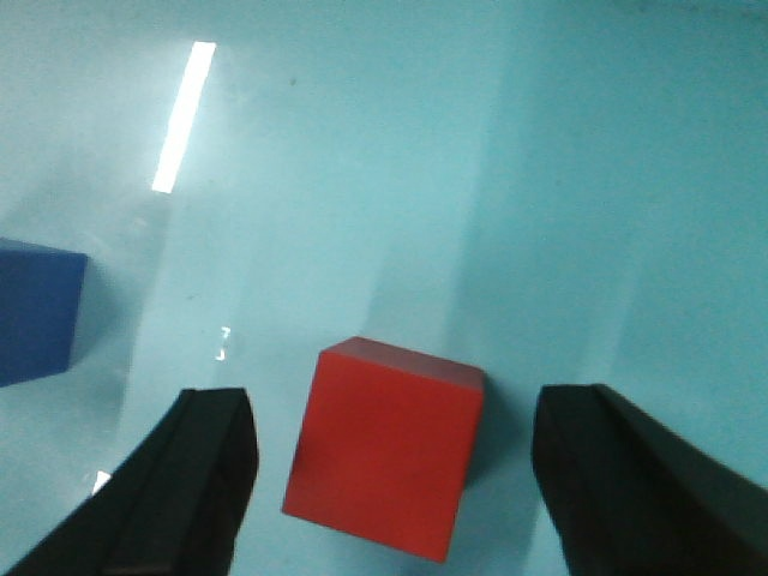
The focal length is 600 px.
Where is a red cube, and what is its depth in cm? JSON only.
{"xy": [387, 456], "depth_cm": 12.0}
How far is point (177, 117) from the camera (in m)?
0.166
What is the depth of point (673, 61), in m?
0.149
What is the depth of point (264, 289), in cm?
16.0
